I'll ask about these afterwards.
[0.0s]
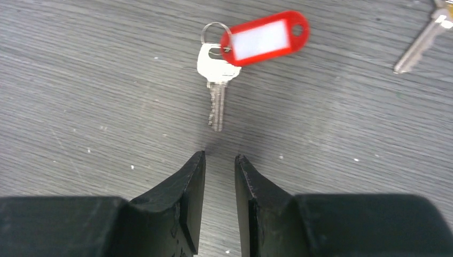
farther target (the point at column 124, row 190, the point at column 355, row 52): the point at column 124, row 190
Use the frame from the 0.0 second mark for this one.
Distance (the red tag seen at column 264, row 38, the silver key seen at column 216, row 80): 4 centimetres
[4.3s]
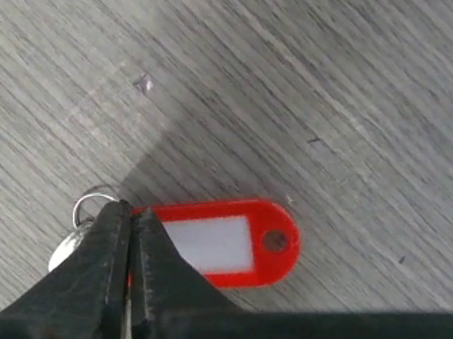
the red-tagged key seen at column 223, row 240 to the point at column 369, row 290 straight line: 4 centimetres
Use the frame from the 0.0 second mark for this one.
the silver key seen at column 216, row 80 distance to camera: 14 centimetres
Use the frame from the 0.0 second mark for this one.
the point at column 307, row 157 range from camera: 14 centimetres
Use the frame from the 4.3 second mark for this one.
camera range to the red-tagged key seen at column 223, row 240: 15 centimetres
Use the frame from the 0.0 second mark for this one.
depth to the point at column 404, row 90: 13 centimetres
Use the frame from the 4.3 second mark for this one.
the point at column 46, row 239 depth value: 16 centimetres
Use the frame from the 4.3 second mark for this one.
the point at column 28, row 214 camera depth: 15 centimetres
